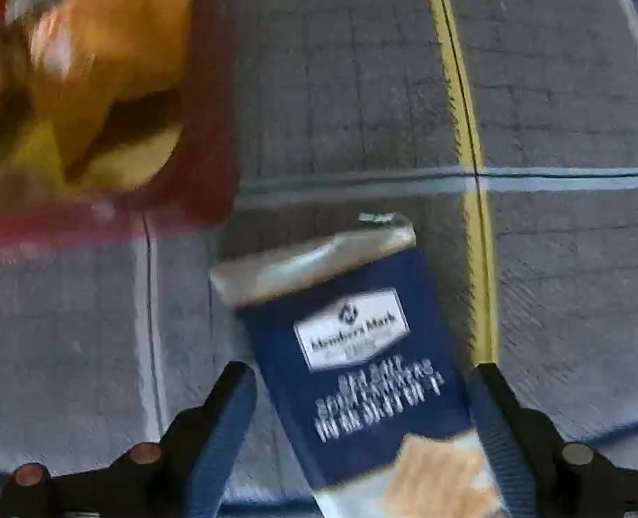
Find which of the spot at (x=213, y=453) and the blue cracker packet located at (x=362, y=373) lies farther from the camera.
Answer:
The blue cracker packet located at (x=362, y=373).
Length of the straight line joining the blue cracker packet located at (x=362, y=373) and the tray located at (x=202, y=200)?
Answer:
6.8 centimeters.
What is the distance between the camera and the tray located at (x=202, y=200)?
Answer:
11.6 centimeters.
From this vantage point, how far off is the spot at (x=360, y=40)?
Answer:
14.9 centimeters.
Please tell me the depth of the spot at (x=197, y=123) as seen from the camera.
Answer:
9.5 centimeters.
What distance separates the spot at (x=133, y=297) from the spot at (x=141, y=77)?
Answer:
7.5 centimeters.
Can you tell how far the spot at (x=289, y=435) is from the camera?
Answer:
12.6 centimeters.
